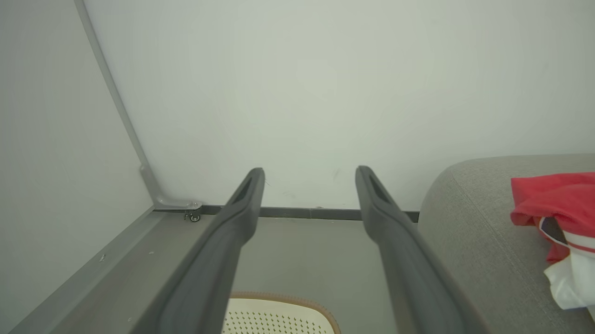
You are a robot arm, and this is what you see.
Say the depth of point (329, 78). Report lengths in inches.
Roughly 25.3 in.
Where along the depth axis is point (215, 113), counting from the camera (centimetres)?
Its depth is about 78.1 cm.
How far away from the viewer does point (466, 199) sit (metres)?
Its depth is about 0.399 m.
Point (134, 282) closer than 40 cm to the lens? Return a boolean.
False
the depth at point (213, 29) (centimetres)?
Somewhere near 64.4 cm.
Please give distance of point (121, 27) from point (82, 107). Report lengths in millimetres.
Close to 291 mm.
